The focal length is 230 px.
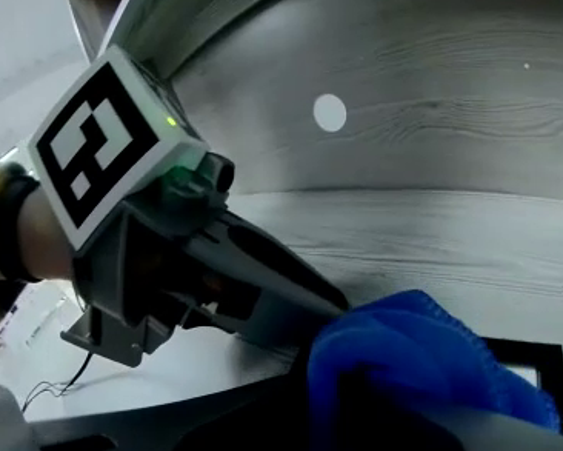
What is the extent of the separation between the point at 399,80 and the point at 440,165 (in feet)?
0.362

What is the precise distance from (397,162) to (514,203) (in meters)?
0.150

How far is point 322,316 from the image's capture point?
11.4 centimetres

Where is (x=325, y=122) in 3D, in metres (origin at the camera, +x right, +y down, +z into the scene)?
(0.056, -0.143, 0.307)

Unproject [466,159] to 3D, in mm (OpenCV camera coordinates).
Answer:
(206, -83, 211)

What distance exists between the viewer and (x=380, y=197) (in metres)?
0.285

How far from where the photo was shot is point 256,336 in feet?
0.357

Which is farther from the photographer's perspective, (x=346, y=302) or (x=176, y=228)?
(x=346, y=302)

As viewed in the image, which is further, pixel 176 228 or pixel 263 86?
pixel 263 86

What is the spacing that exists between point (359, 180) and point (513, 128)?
208 mm

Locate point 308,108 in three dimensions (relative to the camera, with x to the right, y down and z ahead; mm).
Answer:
(33, -163, 310)

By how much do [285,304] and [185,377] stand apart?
0.444ft

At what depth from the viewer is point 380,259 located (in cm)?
19.3

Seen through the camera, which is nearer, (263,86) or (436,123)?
(436,123)

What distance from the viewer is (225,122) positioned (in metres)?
0.426

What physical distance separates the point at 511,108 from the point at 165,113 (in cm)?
28.5

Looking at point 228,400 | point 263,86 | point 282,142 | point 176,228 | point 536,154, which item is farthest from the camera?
point 282,142

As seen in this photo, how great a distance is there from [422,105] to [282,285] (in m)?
0.247

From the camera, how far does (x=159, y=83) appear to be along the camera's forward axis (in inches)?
16.75

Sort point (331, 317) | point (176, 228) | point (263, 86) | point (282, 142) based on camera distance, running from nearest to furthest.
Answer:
point (176, 228), point (331, 317), point (263, 86), point (282, 142)

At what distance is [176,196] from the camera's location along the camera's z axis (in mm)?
103

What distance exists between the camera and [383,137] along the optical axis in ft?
0.875

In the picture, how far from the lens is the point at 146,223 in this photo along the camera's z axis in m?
0.085
